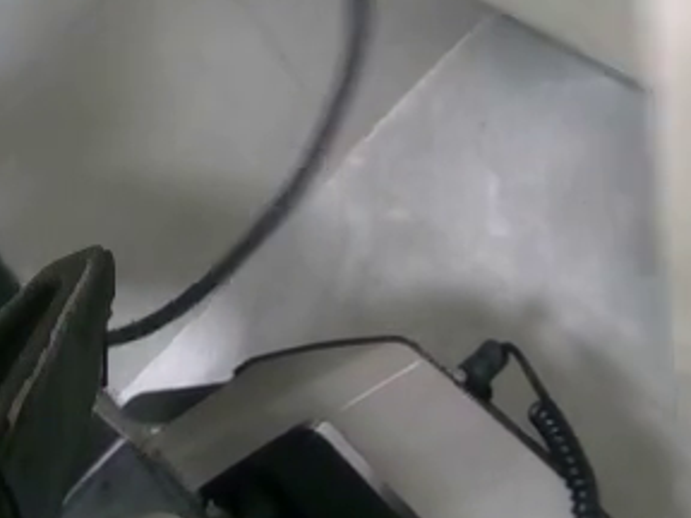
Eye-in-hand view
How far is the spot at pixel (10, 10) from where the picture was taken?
About 65.5 cm.

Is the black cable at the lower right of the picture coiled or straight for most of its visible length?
Mostly coiled

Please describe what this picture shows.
The picture shows a pale device with black edging at the bottom, a coiled black cord attached to it and a thick dark cable curving above a grey floor.

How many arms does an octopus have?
Eight arms

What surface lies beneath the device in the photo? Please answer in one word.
Floor

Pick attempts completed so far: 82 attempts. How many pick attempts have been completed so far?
82 attempts

